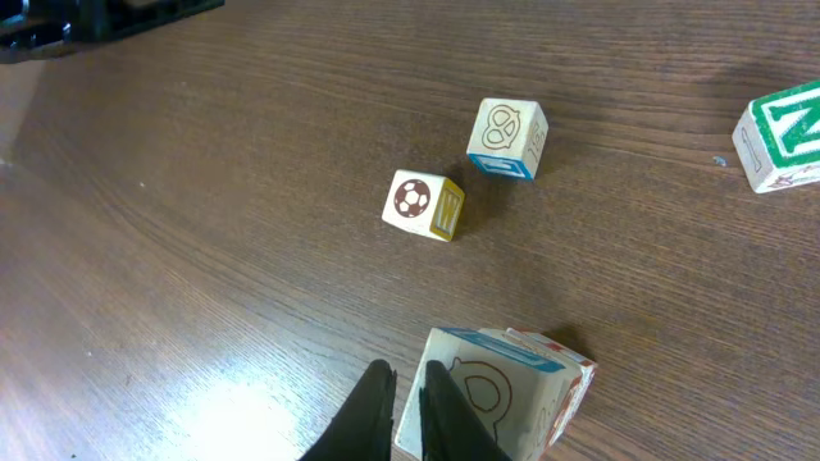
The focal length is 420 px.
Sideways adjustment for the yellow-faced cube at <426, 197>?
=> Right by 9 millimeters
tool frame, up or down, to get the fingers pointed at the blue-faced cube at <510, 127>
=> Up
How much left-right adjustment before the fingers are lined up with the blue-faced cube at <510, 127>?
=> Right by 50 millimeters
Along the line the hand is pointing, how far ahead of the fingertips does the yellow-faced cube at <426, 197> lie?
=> 132 millimeters
